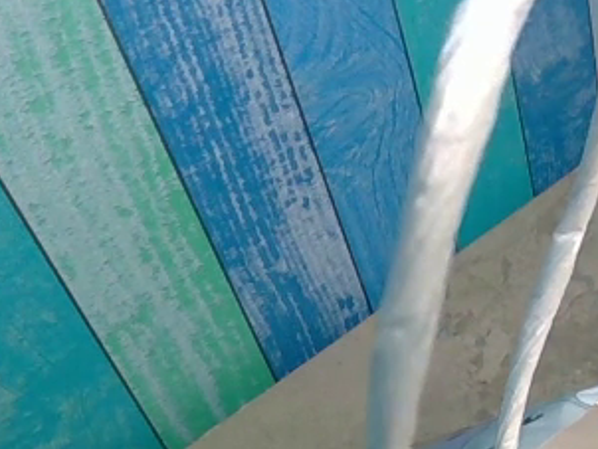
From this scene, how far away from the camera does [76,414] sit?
50.2cm

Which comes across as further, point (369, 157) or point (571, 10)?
point (571, 10)

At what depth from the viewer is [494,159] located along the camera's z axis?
0.639 m

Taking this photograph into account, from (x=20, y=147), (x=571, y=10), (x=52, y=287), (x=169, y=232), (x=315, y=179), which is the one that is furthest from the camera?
(x=571, y=10)

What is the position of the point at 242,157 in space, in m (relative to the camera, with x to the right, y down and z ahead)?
(-0.036, -0.043, 0.519)

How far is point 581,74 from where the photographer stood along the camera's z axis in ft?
2.190

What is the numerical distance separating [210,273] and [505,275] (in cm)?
22.1

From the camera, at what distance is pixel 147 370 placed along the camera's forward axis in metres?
0.522

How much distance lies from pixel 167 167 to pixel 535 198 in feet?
1.062

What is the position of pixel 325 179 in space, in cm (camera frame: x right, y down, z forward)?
(2.0, -3.1, 55.8)

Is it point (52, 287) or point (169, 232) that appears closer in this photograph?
point (52, 287)

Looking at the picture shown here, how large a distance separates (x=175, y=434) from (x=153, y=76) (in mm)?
246

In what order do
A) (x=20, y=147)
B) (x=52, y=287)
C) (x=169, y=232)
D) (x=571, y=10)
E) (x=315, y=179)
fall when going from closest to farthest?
(x=20, y=147), (x=52, y=287), (x=169, y=232), (x=315, y=179), (x=571, y=10)

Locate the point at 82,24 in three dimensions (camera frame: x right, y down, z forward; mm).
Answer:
(-118, -109, 447)

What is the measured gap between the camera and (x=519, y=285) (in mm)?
563

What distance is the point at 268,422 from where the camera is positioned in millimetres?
527

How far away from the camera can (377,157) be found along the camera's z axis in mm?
577

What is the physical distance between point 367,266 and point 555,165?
21.1 cm

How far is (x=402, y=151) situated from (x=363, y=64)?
7.6cm

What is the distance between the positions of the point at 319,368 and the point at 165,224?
0.154 metres

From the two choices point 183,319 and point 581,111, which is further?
point 581,111

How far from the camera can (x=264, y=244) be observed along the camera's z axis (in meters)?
0.546

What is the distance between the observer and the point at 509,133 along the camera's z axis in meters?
0.641
